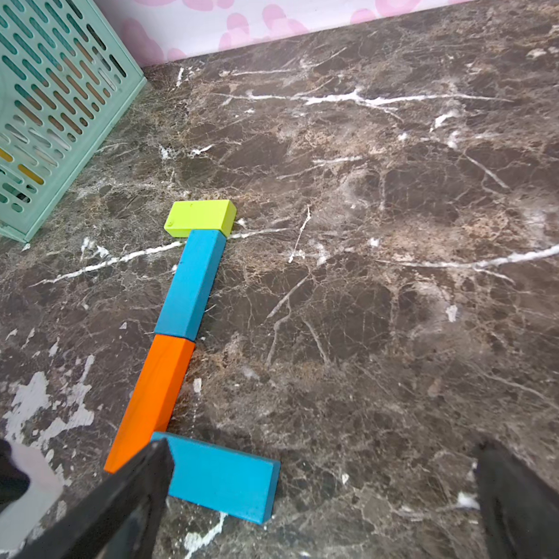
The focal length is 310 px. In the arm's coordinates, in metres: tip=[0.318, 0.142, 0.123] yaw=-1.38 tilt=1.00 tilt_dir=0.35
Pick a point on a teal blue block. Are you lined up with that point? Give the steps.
Teal blue block: at (226, 480)
Where the gripper would land if lowered straight down: (365, 465)
Offset right in the picture ≈ -0.083 m
Offset up in the picture ≈ -0.009 m
Picture right, in the arm's axes = (cos(yaw), sin(yaw)) = (cos(-1.38), sin(-1.38)) = (0.190, -0.982)
Picture up, in the arm's axes = (-sin(yaw), cos(yaw)) = (0.982, 0.190)
Move = offset right × picture right + offset up × picture up = -0.083 × (0.190, -0.982) + (-0.009) × (0.982, 0.190) = (-0.025, 0.080) m
Target = tip + move = (0.318, 0.142) + (-0.025, 0.080) = (0.293, 0.222) m
Distance to move = √((-0.025)² + 0.080²) = 0.084 m
Lined up (within 0.02 m)? 0.084 ≥ 0.02, so no
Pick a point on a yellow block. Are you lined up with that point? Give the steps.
Yellow block: at (204, 214)
Where the gripper would land if lowered straight down: (365, 465)
Offset right in the picture ≈ -0.132 m
Offset up in the picture ≈ 0.184 m
Picture right, in the arm's axes = (cos(yaw), sin(yaw)) = (cos(-1.38), sin(-1.38)) = (0.190, -0.982)
Picture up, in the arm's axes = (-sin(yaw), cos(yaw)) = (0.982, 0.190)
Move = offset right × picture right + offset up × picture up = -0.132 × (0.190, -0.982) + 0.184 × (0.982, 0.190) = (0.156, 0.165) m
Target = tip + move = (0.318, 0.142) + (0.156, 0.165) = (0.474, 0.307) m
Distance to move = √(0.156² + 0.165²) = 0.227 m
Lined up (within 0.02 m)? 0.227 ≥ 0.02, so no
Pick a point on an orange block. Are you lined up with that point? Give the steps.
Orange block: at (151, 406)
Where the gripper would land if lowered straight down: (365, 465)
Offset right in the picture ≈ -0.147 m
Offset up in the picture ≈ 0.031 m
Picture right, in the arm's axes = (cos(yaw), sin(yaw)) = (cos(-1.38), sin(-1.38)) = (0.190, -0.982)
Picture up, in the arm's axes = (-sin(yaw), cos(yaw)) = (0.982, 0.190)
Move = offset right × picture right + offset up × picture up = -0.147 × (0.190, -0.982) + 0.031 × (0.982, 0.190) = (0.003, 0.150) m
Target = tip + move = (0.318, 0.142) + (0.003, 0.150) = (0.321, 0.292) m
Distance to move = √(0.003² + 0.150²) = 0.150 m
Lined up (within 0.02 m)? 0.150 ≥ 0.02, so no
